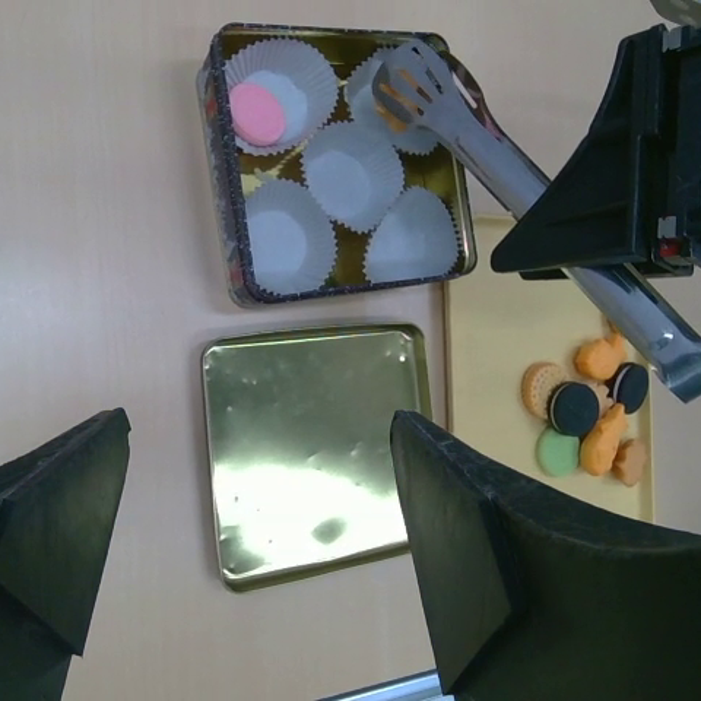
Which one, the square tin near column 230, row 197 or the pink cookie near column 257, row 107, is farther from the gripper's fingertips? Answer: the pink cookie
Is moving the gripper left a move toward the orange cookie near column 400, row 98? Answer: no
